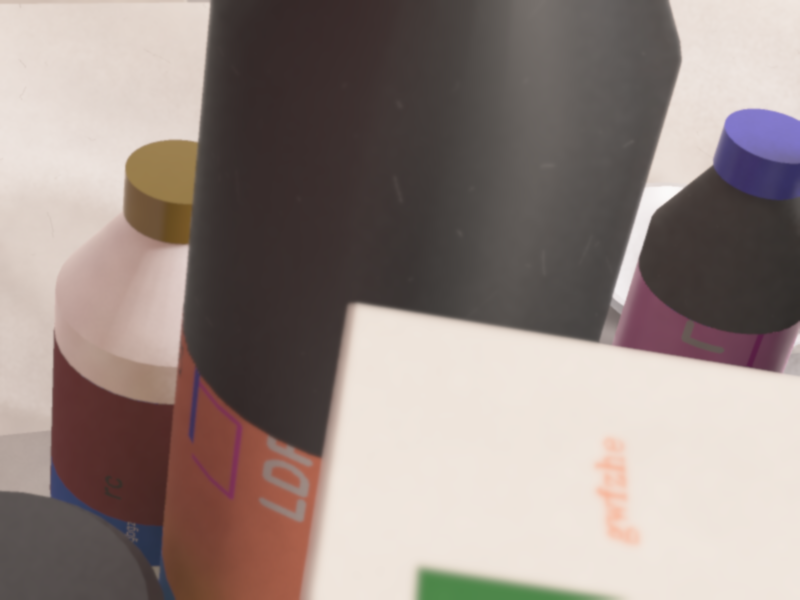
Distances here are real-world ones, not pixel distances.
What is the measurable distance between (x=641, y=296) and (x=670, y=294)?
15 mm

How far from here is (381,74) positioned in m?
0.261

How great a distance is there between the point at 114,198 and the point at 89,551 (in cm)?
30.9

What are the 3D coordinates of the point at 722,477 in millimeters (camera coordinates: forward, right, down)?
(164, 33, 18)

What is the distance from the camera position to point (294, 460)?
312 mm

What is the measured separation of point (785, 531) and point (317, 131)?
13.2 centimetres

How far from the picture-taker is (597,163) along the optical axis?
276mm

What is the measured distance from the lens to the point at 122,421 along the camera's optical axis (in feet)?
1.417

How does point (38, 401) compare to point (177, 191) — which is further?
point (38, 401)

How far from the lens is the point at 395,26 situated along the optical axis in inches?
10.22

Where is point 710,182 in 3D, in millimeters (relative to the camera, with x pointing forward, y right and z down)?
(485, 94, -36)

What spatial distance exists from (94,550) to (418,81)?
0.139 meters

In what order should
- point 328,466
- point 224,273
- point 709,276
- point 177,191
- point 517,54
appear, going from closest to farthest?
1. point 328,466
2. point 517,54
3. point 224,273
4. point 177,191
5. point 709,276

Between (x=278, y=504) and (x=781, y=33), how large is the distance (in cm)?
59.3

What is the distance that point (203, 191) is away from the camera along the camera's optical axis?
0.995ft

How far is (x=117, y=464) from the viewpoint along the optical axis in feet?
1.450

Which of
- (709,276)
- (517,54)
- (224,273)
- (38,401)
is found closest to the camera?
(517,54)

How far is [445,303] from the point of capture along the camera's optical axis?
0.284 meters

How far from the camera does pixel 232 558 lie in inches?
13.27

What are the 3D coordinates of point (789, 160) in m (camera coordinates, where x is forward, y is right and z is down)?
(0.467, 0.114, -0.041)

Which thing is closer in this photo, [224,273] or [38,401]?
[224,273]
